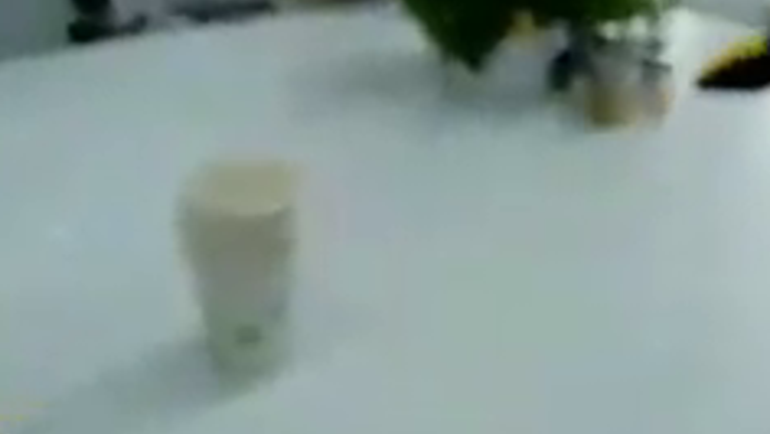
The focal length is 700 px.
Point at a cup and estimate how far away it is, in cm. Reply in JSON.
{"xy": [239, 200], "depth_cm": 36.7}
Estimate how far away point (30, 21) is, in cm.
105.6
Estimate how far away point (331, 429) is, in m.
0.360
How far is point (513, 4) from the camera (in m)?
0.837
